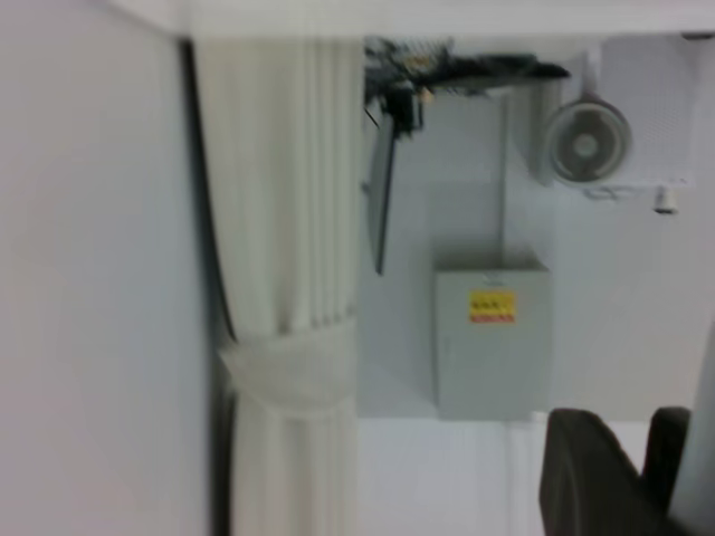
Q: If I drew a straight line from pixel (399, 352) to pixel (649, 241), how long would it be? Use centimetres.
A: roughly 116 centimeters
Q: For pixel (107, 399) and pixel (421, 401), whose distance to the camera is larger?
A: pixel (421, 401)
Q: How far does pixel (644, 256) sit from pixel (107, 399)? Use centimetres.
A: roughly 277 centimeters
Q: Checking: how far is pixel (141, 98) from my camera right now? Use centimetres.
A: roughly 57 centimeters
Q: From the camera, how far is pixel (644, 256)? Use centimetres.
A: roughly 289 centimeters
